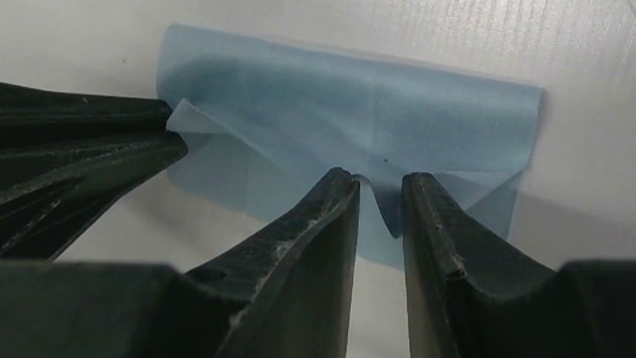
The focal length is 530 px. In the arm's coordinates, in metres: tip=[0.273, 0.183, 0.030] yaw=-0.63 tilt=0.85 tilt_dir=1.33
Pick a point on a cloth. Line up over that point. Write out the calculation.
Cloth: pixel (364, 118)
Where the gripper would land: (407, 169)
Offset right in the picture ~ -0.014 m
Offset up in the picture ~ 0.016 m
Picture right, in the arm's axes = (cos(yaw), sin(yaw)) = (cos(-0.63), sin(-0.63)) = (0.808, -0.589)
Picture up, in the arm's axes = (-sin(yaw), cos(yaw)) = (0.589, 0.808)
Move = offset right * picture right + offset up * picture up = -0.014 * (0.808, -0.589) + 0.016 * (0.589, 0.808) = (-0.002, 0.021) m
New position = tip + move = (0.273, 0.183) + (-0.002, 0.021) = (0.271, 0.204) m
Distance to move = sqrt((-0.002)**2 + 0.021**2) = 0.021 m
Already lined up (within 0.02 m)? 0.021 >= 0.02, so no
